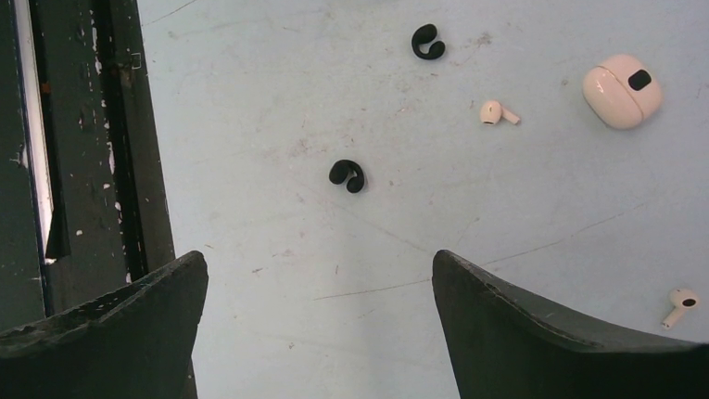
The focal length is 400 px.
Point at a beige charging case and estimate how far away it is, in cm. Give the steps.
Location: (623, 92)
Endpoints: (600, 63), (644, 120)
Span in pixels = √((644 - 600)² + (120 - 63)²) = 72 px
True span ≈ 5.2 cm
Distance from the camera = focal length × true span / span in pixels = 400 × 5.2 / 72 = 28.9 cm
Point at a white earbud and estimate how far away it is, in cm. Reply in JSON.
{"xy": [494, 112], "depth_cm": 29.7}
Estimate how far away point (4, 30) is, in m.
0.308
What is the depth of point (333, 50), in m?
0.312
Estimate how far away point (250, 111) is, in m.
0.305
